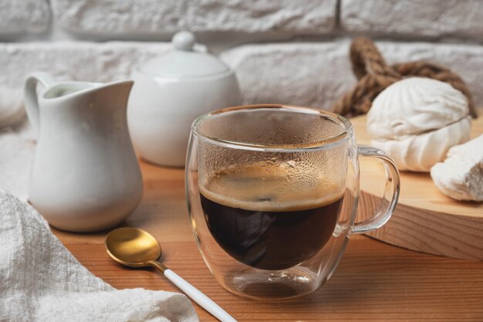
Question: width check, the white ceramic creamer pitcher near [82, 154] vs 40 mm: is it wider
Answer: yep

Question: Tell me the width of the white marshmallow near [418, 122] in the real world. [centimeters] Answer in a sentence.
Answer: The white marshmallow near [418, 122] measures 6.3 cm across.

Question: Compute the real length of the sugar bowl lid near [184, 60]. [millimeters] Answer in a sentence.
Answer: From one end to the other, the sugar bowl lid near [184, 60] is roughly 66 mm.

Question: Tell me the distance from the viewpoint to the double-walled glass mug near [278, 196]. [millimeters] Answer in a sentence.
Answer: The distance from the camera to the double-walled glass mug near [278, 196] is 482 mm.

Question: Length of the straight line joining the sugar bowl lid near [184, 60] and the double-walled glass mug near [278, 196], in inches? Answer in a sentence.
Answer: As the crow flies, the sugar bowl lid near [184, 60] to the double-walled glass mug near [278, 196] is 8.4 in.

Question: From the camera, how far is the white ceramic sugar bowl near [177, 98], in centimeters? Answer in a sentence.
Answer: In this image, the depth of the white ceramic sugar bowl near [177, 98] is roughly 65.2 cm.

